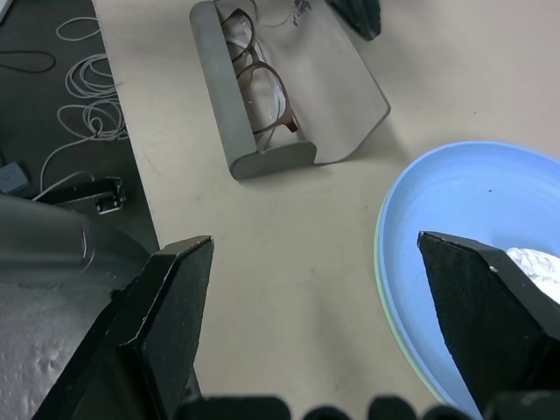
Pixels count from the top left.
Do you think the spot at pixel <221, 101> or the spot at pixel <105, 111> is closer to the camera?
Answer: The spot at pixel <221, 101>
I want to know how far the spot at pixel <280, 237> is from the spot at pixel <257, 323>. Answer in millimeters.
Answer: About 53 mm
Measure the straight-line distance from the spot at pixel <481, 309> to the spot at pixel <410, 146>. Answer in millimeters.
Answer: About 206 mm
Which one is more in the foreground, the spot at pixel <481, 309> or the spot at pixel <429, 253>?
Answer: The spot at pixel <481, 309>
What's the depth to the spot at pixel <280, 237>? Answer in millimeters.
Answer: About 216 mm
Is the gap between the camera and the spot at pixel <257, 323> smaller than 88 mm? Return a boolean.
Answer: False
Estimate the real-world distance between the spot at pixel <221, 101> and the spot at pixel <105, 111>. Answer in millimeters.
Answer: About 1063 mm
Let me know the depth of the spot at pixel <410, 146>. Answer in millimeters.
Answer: About 259 mm
